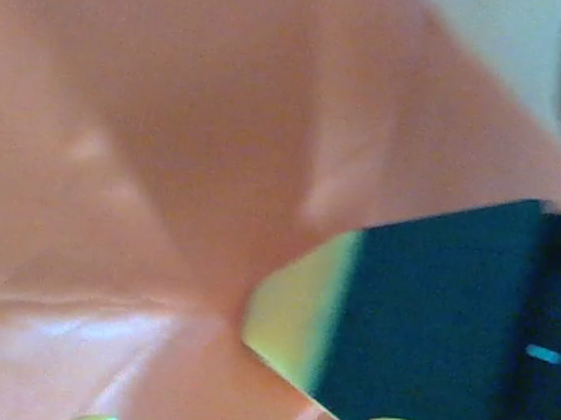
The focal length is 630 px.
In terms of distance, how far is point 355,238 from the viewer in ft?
0.43

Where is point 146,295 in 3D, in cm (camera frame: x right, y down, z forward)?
(-3.1, 2.0, 14.4)

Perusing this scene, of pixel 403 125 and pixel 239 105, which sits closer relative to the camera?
pixel 239 105

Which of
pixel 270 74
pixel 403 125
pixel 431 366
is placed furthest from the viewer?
pixel 403 125

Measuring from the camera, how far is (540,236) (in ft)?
0.39

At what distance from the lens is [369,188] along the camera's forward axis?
0.19 meters

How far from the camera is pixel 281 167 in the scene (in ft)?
0.55

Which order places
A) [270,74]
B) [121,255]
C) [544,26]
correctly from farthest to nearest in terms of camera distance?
[544,26] → [270,74] → [121,255]

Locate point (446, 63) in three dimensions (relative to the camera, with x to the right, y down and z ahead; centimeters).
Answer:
(5.2, -4.6, 20.7)

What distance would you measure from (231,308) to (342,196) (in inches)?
1.87

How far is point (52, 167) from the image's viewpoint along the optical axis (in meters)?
0.13

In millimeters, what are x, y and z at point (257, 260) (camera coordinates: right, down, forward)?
(-6, 13, 164)

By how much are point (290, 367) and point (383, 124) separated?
9.1 cm

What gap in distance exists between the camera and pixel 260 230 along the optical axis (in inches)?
6.43

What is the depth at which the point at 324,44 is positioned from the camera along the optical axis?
17.2cm

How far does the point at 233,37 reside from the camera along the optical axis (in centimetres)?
15.2

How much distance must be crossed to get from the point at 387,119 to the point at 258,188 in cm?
5.2

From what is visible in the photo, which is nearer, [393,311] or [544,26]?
[393,311]

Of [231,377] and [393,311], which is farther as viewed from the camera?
[231,377]

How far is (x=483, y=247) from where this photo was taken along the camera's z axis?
0.12m

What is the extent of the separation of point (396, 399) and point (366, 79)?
0.10 m

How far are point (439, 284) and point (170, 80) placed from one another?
7.3 centimetres

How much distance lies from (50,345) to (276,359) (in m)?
0.05
